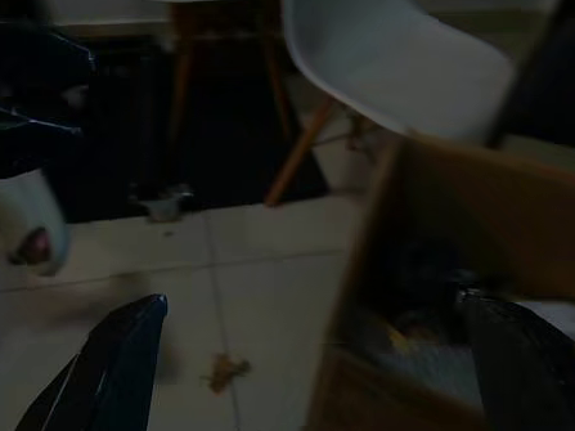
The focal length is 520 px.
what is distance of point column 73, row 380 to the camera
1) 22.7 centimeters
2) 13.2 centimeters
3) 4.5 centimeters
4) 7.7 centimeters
4
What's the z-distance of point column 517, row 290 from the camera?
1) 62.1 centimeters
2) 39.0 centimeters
1
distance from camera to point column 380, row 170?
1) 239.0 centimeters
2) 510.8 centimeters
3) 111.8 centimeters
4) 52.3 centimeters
4
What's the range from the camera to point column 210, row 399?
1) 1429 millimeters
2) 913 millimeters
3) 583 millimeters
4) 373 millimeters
2
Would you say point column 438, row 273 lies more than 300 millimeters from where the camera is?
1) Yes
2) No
1
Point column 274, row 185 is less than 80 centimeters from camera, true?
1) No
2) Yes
1
